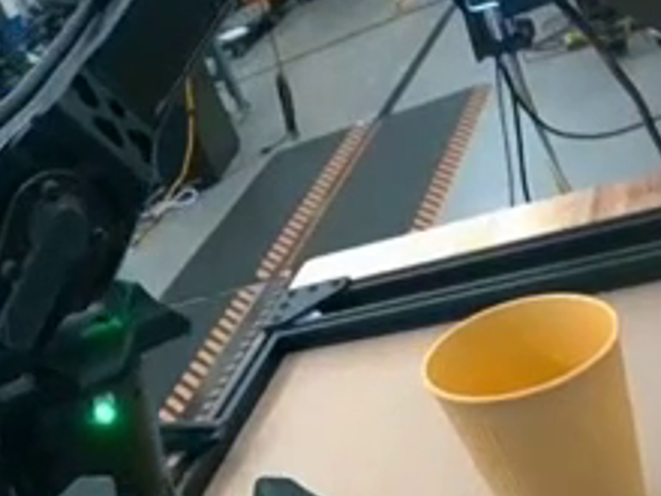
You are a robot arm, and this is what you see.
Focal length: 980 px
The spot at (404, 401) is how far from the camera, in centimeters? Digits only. 65.9
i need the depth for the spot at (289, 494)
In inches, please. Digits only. 4.0
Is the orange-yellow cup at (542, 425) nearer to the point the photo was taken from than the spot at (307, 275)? yes
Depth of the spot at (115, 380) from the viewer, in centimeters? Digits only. 31.6
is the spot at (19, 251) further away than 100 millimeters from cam yes
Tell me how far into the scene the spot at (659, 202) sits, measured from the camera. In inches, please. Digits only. 29.4
